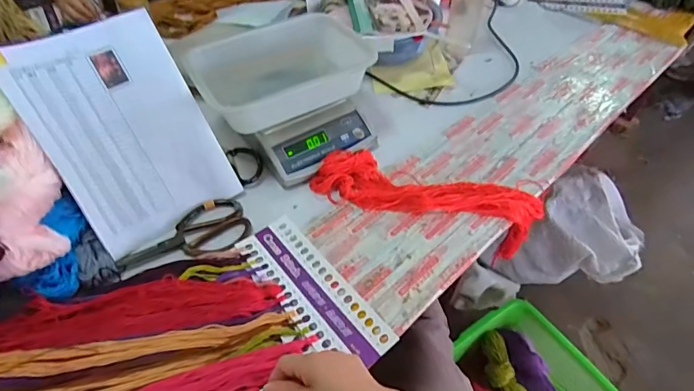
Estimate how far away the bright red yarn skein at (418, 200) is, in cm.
67.6
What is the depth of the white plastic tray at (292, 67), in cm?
70.5
